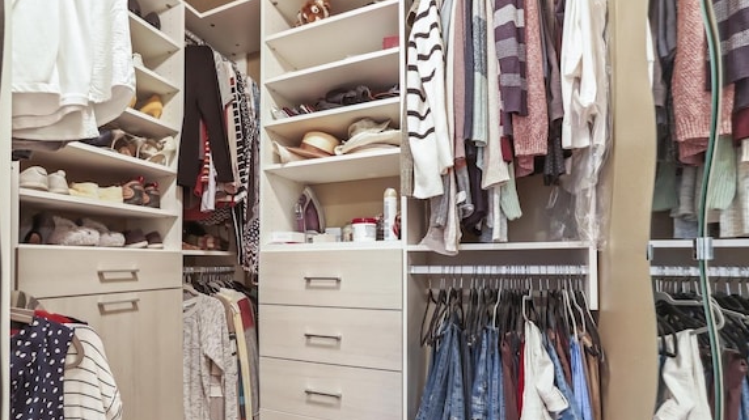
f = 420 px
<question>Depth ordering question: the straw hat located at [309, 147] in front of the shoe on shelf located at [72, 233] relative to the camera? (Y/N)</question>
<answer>N</answer>
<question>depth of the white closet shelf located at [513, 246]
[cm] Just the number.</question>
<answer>173</answer>
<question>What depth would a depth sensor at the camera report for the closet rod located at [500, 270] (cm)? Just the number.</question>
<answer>176</answer>
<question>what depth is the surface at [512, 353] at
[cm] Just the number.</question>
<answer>166</answer>
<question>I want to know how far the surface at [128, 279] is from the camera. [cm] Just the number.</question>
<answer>190</answer>
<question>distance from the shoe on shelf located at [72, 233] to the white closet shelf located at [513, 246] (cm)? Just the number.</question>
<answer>182</answer>
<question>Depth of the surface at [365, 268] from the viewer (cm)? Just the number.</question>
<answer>186</answer>
